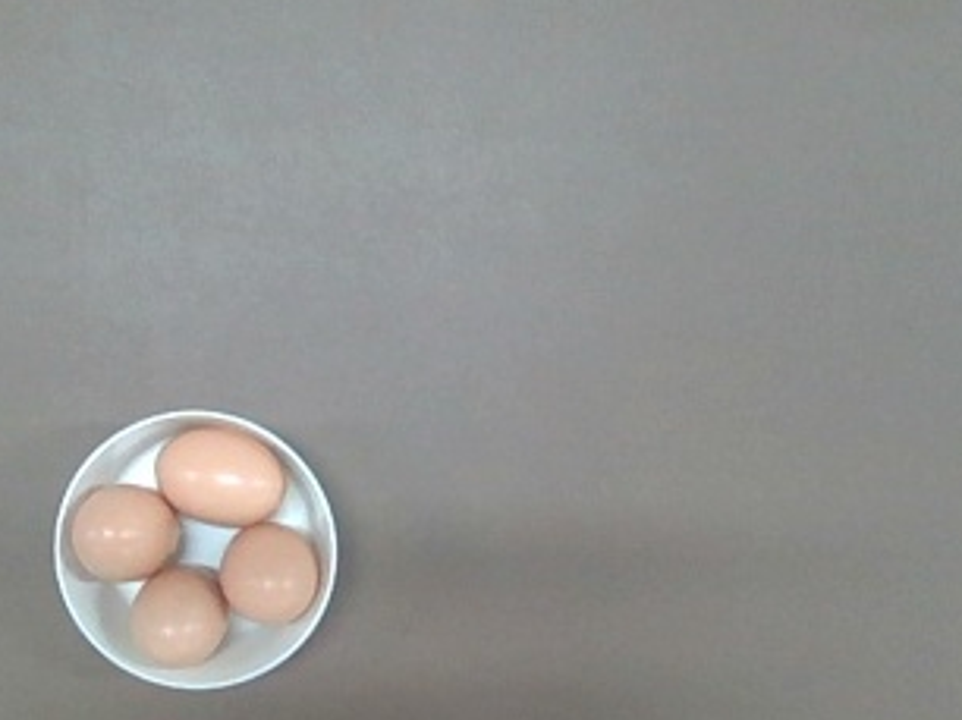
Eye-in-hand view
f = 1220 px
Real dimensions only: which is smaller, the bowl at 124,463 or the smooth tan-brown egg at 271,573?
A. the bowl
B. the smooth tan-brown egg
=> B. the smooth tan-brown egg
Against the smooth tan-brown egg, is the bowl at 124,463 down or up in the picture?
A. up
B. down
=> A. up
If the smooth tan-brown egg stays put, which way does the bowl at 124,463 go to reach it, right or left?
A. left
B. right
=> B. right
